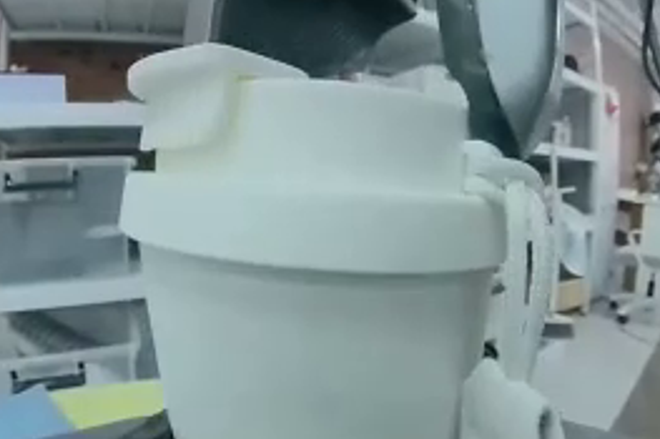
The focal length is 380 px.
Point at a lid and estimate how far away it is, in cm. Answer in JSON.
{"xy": [279, 169], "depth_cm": 6.9}
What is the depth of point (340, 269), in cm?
6.5
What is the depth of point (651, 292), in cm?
217.4
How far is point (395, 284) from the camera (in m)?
0.069
